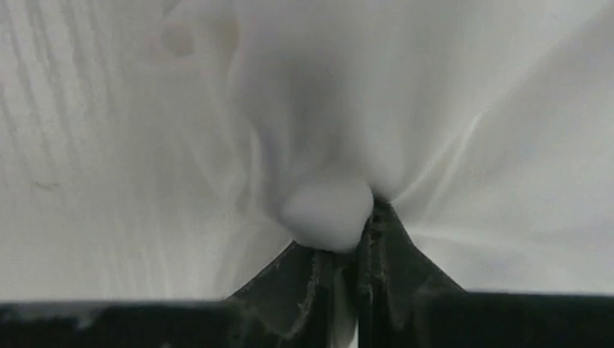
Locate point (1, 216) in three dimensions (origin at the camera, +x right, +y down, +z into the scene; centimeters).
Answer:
(-7.7, 1.1, 14.1)

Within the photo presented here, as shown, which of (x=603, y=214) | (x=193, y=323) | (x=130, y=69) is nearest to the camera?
(x=193, y=323)

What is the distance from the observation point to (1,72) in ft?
0.391

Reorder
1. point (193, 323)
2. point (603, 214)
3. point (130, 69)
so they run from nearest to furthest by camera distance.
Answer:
1. point (193, 323)
2. point (130, 69)
3. point (603, 214)

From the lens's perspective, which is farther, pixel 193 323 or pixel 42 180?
pixel 42 180

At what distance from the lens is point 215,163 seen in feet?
0.452

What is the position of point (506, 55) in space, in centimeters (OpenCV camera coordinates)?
(4.9, -2.9, 12.2)

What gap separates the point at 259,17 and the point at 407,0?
0.033m

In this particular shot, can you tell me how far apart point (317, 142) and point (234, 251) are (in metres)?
0.046

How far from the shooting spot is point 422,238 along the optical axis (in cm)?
14.8

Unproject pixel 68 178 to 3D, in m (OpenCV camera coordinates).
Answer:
(-0.059, 0.001, 0.137)

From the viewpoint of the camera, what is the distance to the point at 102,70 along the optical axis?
121 mm

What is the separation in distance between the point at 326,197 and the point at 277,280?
4.6cm

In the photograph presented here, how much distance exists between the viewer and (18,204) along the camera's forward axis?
14.0 cm

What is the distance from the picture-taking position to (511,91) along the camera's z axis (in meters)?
0.127

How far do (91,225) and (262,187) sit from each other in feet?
0.157

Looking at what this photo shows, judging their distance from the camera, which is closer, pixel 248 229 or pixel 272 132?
pixel 272 132

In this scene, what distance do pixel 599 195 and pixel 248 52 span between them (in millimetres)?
107

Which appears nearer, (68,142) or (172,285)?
(68,142)

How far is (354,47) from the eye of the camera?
11.7 centimetres

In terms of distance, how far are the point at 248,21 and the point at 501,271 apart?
4.21 inches

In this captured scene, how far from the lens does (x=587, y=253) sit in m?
0.157

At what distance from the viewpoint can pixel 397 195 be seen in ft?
0.455
